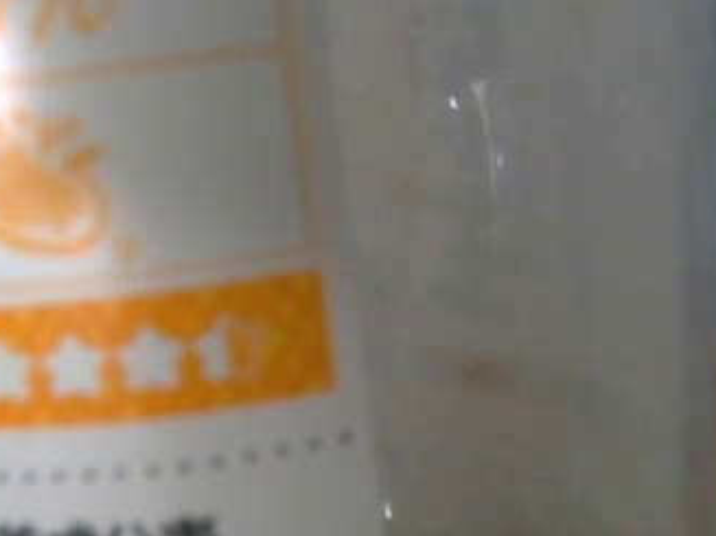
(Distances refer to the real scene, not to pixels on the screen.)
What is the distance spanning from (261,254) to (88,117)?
0.012 metres

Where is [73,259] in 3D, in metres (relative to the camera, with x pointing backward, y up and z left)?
(-0.044, 0.000, 0.015)

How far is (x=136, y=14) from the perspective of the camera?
1.71 inches

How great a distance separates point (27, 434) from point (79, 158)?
0.048 feet

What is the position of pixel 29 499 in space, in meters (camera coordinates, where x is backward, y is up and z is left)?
(-0.044, -0.012, 0.017)

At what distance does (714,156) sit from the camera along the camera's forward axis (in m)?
0.267

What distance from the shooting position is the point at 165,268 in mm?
45

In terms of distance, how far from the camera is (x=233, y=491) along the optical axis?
46 mm

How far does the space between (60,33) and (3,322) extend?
0.015 m

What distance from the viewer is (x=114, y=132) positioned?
44 mm

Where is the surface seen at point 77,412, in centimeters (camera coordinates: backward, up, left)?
(-4.4, -0.8, 1.5)

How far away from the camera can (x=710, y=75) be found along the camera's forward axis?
0.920 feet

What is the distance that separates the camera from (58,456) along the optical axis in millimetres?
44

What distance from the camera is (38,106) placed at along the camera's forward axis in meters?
0.043

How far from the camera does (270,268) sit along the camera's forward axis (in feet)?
0.153
